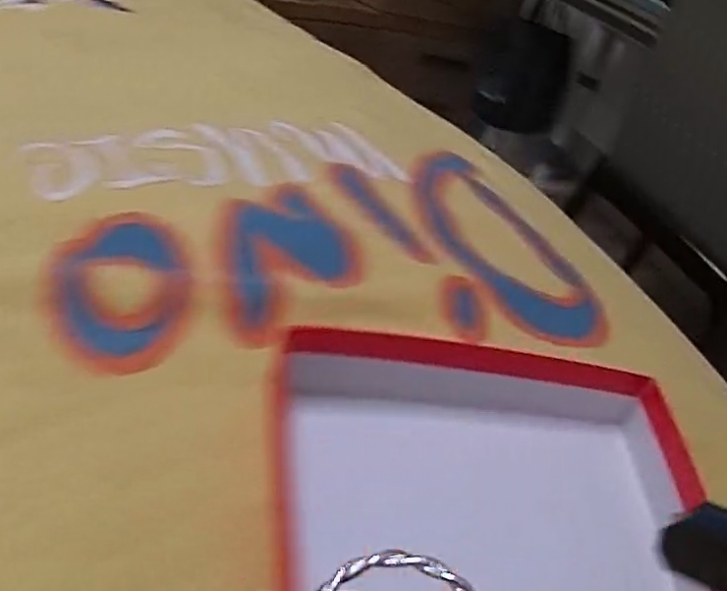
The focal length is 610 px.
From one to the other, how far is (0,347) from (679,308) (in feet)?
5.39

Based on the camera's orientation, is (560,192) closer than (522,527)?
No

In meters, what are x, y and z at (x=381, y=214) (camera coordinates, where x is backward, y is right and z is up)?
(-0.402, 0.012, 0.054)

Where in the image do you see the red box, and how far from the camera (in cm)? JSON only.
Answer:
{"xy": [475, 367], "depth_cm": 27.8}

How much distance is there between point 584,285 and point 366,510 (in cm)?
27.4

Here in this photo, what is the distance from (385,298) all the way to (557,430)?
115mm

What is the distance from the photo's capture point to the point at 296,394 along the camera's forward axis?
26.4 centimetres

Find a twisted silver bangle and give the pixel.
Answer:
[421,565]

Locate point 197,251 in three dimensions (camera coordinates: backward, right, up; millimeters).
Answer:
(-322, -89, 26)

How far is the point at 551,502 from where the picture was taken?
263 millimetres

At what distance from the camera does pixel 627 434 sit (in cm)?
30.8

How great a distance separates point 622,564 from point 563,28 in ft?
5.81

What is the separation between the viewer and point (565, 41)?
1576 mm

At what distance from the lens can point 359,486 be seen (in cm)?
24.1

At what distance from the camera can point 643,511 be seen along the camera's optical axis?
0.28 metres

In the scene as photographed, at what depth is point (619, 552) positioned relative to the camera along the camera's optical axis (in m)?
0.25

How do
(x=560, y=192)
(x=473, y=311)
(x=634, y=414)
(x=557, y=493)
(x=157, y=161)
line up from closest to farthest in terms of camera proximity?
(x=557, y=493), (x=634, y=414), (x=473, y=311), (x=157, y=161), (x=560, y=192)

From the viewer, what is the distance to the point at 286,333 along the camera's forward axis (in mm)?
246

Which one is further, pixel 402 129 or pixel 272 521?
pixel 402 129
